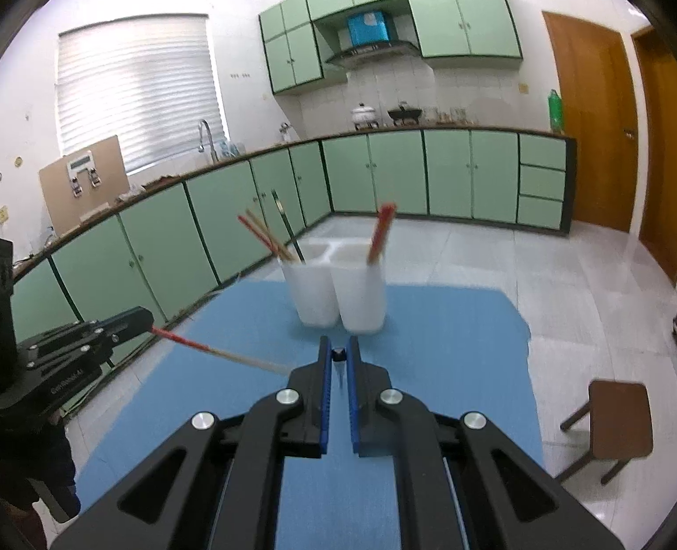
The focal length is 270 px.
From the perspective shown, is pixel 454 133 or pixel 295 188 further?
pixel 295 188

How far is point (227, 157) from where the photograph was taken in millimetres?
1975

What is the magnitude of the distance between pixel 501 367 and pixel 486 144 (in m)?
1.810

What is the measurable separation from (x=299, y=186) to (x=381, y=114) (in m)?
1.139

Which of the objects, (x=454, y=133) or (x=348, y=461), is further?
(x=454, y=133)

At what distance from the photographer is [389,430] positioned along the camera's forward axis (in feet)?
0.221

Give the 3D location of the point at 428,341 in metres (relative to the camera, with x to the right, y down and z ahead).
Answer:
(0.128, 0.094, 0.362)

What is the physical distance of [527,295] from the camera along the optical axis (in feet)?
3.628

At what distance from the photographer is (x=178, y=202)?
4.167 ft

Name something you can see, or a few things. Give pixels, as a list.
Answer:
- brown stool (614, 418)
- black chopstick (338, 354)

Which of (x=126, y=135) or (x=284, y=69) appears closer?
(x=126, y=135)

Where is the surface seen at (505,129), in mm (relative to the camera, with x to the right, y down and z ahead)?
(1136, -1003, 1391)

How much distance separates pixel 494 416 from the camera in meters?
0.237

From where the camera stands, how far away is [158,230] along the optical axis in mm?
1196

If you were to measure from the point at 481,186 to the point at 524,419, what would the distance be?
1.901 metres

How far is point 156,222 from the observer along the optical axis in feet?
3.875

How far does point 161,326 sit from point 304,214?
140.1 cm

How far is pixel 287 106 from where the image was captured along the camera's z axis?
8.072 ft
